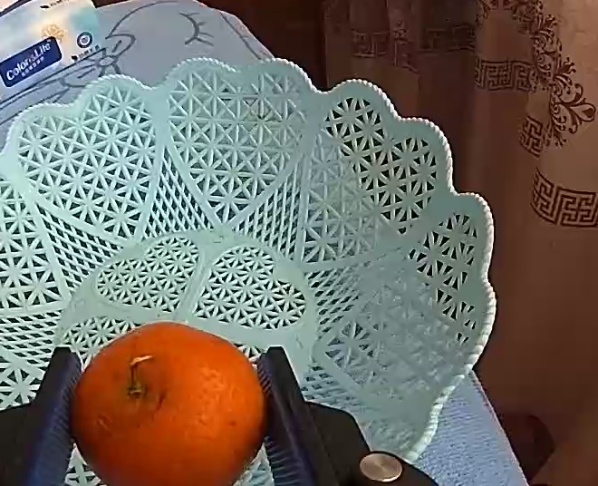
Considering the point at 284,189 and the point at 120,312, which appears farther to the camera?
the point at 284,189

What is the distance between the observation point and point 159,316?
8.40 inches

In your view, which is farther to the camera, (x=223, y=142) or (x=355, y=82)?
(x=223, y=142)

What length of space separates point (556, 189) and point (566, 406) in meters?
0.362

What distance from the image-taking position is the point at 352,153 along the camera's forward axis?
9.05 inches

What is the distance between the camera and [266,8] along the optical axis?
1.219 m

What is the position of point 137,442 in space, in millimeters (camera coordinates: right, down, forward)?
(-26, 35, 89)

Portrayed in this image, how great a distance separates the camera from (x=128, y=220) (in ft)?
0.809

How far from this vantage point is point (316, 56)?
1.307 meters

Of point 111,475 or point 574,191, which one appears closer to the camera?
point 111,475

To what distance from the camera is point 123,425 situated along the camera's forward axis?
0.089 metres

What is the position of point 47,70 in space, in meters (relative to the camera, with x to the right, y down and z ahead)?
(-0.182, -0.129, 0.367)

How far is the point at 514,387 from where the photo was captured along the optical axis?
2.588 feet

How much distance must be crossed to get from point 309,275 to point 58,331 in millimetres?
105

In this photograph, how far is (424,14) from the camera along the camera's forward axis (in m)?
0.794

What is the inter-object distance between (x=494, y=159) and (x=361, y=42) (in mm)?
291

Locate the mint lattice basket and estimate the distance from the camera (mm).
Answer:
(198,175), 254 mm

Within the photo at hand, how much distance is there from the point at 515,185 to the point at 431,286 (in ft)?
1.904
